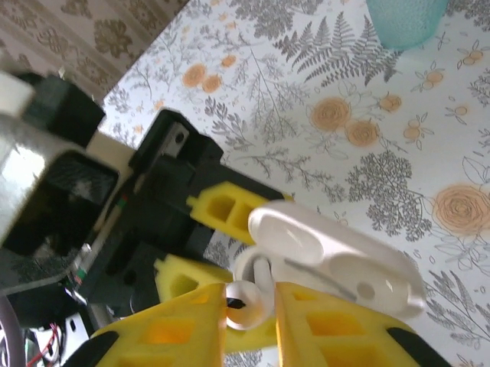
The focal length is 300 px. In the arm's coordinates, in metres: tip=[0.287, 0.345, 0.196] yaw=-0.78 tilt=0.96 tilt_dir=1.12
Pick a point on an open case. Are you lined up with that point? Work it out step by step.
Open case: pixel (336, 264)
Where the gripper would land, going straight down: (269, 300)
Gap right in the picture ~ 0.026 m
Gap up in the picture ~ 0.009 m
Picture right, in the arm's axes = (cos(yaw), sin(yaw)) = (cos(-0.78), sin(-0.78)) = (0.711, -0.703)
Picture up, in the arm's axes = (-sin(yaw), cos(yaw)) = (0.703, 0.711)
Move = gap right * picture right + gap up * picture up = 0.026 * (0.711, -0.703) + 0.009 * (0.703, 0.711) = (0.025, -0.012) m
New position = tip + move = (0.287, 0.345) + (0.025, -0.012) = (0.312, 0.333) m
Distance to move = sqrt(0.025**2 + (-0.012)**2) = 0.028 m
Lined up (within 0.02 m)? 0.028 >= 0.02, so no
